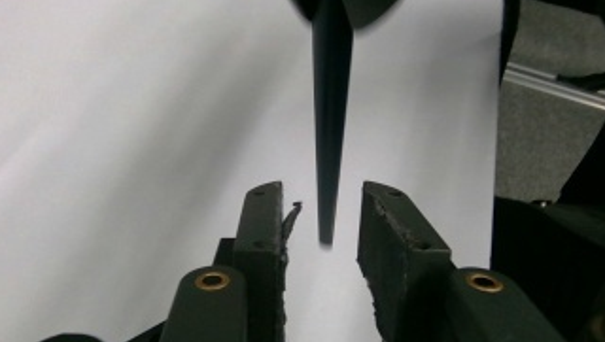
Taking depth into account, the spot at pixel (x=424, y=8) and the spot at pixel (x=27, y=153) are 0.291 m apart.
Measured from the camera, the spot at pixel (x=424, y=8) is 0.327 m away.
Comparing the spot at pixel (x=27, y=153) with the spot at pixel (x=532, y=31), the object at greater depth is the spot at pixel (x=532, y=31).
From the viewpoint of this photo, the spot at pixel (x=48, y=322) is 0.165 m away.
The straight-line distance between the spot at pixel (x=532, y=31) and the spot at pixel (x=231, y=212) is 1.475 m.
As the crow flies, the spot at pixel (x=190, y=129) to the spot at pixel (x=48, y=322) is 0.118 m.
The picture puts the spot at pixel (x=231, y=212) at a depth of 0.206 m.
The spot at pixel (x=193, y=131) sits 0.232 m from the camera.
